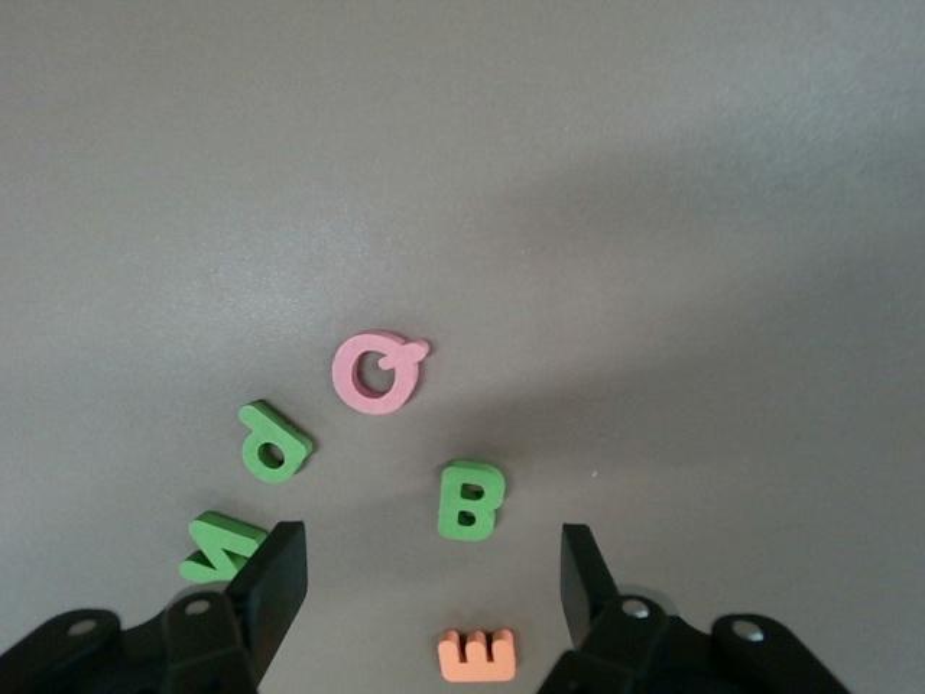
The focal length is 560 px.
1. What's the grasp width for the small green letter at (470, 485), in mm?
Approx. 24 millimetres
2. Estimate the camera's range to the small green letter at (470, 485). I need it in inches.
Approx. 9.0 inches
